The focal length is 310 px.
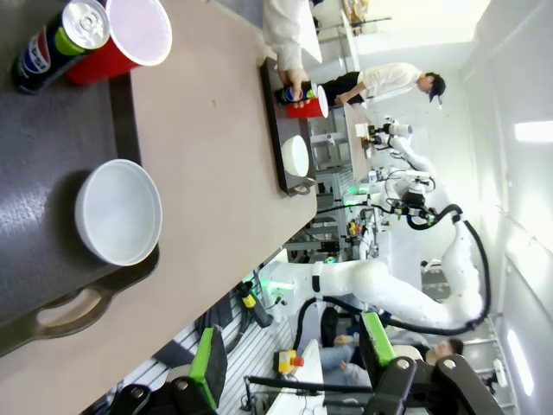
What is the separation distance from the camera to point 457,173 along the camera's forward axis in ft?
13.186

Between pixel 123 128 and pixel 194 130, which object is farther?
pixel 194 130

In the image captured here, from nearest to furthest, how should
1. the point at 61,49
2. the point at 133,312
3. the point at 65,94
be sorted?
the point at 61,49 < the point at 65,94 < the point at 133,312

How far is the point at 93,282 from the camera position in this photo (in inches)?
13.38

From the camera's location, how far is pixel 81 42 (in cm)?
20.1

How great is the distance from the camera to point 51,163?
285 millimetres

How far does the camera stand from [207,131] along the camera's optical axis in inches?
24.01

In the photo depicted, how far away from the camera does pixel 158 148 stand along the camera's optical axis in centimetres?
47.7

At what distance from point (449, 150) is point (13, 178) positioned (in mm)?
4790

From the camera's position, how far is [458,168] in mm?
4002

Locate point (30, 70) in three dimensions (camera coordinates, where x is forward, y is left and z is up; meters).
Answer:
(0.213, 0.227, 0.137)

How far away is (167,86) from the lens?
49.4cm

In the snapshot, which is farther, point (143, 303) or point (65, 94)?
point (143, 303)

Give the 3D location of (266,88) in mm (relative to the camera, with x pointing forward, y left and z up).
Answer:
(861, 9, 364)

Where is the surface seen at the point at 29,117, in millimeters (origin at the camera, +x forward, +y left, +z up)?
(250, 252, 102)

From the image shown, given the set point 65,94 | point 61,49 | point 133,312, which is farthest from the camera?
point 133,312

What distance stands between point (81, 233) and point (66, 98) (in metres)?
0.161

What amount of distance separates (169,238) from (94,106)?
0.810ft

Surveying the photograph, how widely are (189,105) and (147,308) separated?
0.366 metres

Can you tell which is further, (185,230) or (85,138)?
(185,230)

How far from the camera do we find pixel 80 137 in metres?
0.323

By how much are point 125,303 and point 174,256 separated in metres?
0.129

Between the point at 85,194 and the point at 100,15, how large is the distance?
184 mm
